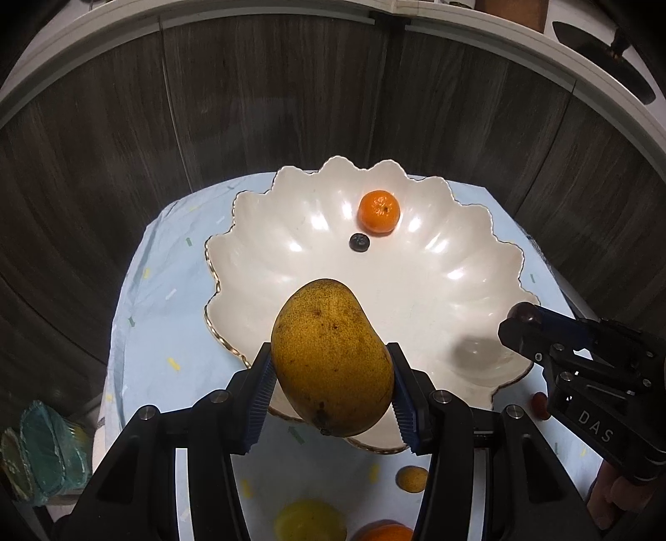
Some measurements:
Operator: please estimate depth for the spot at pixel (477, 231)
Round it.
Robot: ~24 cm
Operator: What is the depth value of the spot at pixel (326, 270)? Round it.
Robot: ~25 cm
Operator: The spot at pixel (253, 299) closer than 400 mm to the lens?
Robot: yes
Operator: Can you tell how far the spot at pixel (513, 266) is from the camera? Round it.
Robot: ~21 cm
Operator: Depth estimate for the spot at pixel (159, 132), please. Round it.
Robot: ~26 cm
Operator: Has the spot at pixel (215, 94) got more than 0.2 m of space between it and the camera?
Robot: yes
